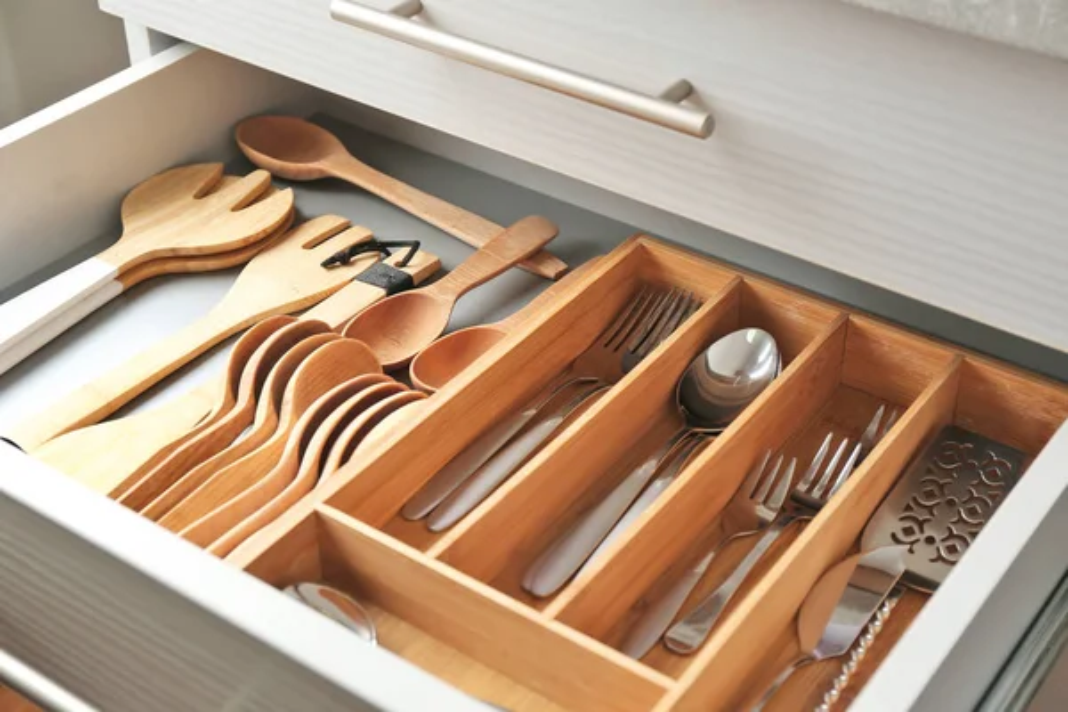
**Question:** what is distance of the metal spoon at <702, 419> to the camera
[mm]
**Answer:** 1258 mm

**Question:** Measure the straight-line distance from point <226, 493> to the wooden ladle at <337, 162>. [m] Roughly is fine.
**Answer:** 0.35 m

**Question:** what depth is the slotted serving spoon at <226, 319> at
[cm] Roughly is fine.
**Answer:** 132 cm

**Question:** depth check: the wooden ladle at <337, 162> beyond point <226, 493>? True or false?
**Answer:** true

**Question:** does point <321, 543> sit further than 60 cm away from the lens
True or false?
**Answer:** true

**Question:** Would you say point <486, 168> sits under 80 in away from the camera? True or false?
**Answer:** true

